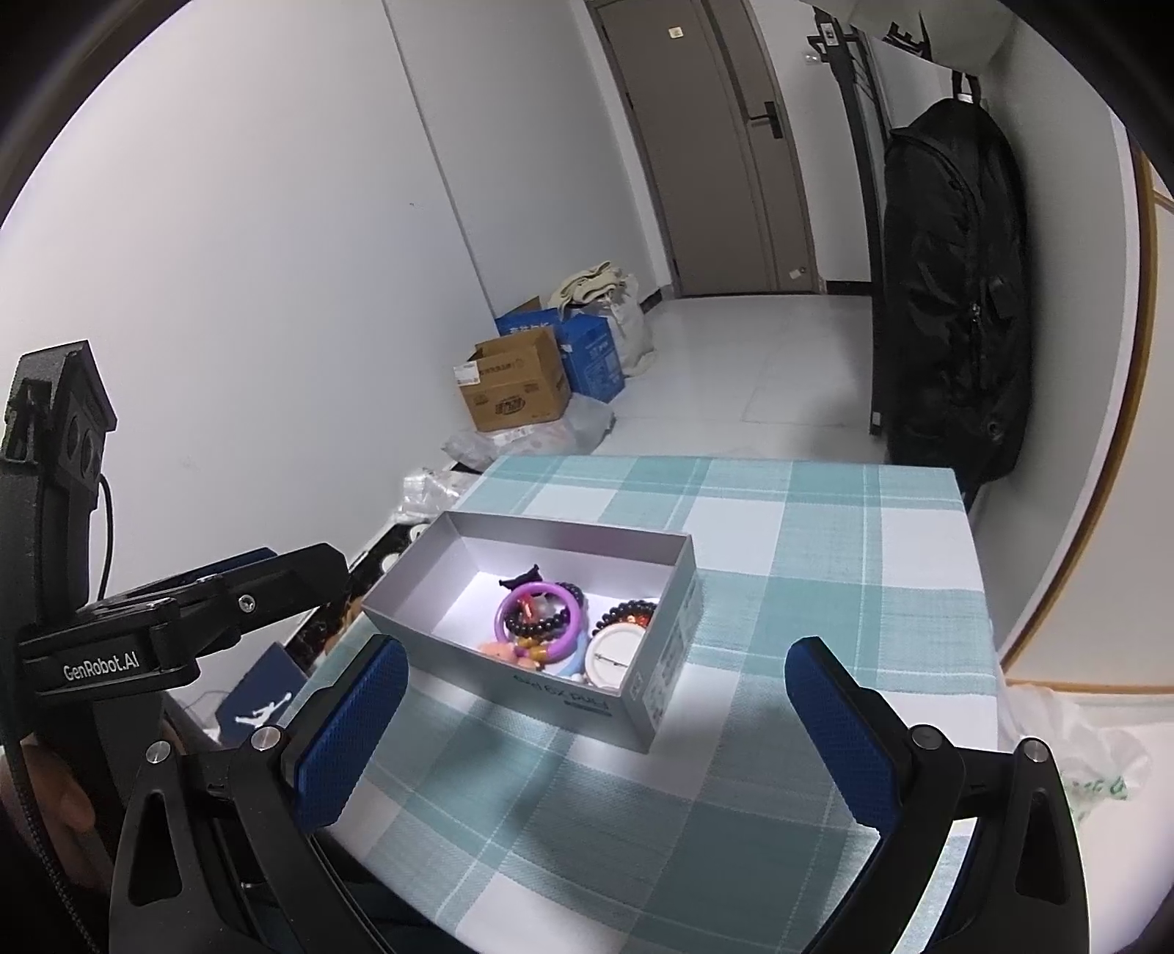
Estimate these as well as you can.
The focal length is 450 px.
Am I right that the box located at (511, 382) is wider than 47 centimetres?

no

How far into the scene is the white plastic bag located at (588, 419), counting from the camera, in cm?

126.0 centimetres

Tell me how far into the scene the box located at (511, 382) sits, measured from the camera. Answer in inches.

45.8 inches

